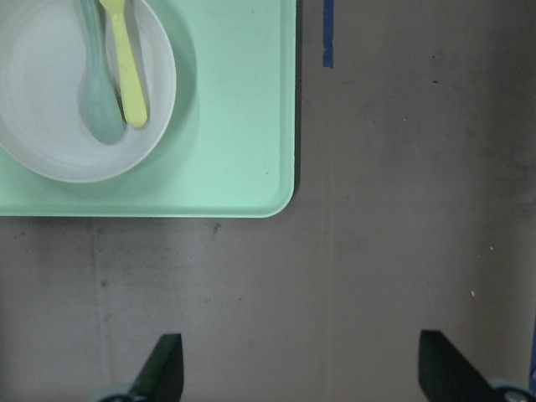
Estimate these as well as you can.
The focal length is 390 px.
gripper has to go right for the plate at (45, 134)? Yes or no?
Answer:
no
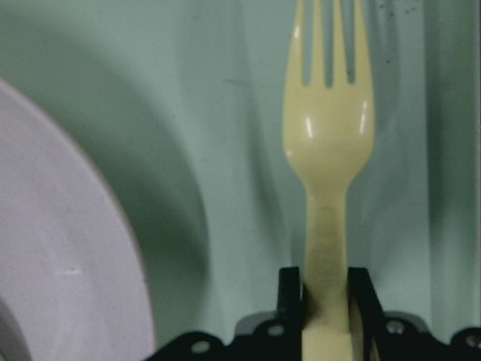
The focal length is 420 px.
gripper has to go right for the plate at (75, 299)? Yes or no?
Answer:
no
